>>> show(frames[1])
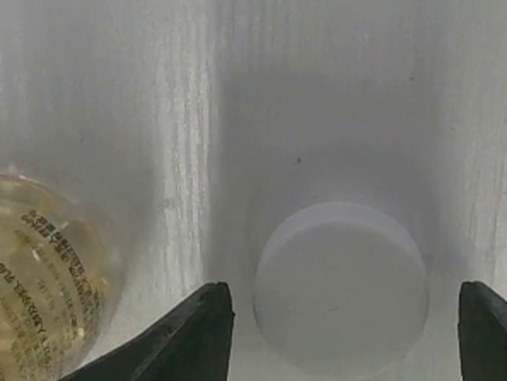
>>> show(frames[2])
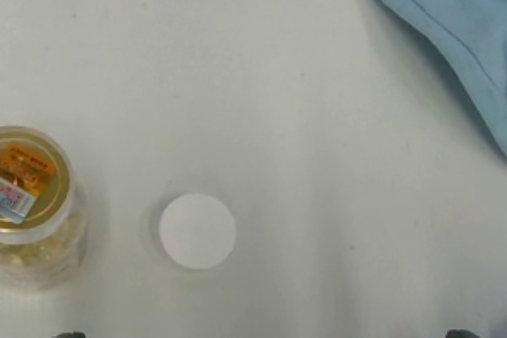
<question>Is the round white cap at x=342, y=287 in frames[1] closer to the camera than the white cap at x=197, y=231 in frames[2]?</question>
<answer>yes</answer>
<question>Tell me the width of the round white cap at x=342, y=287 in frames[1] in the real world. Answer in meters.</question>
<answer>0.038</answer>
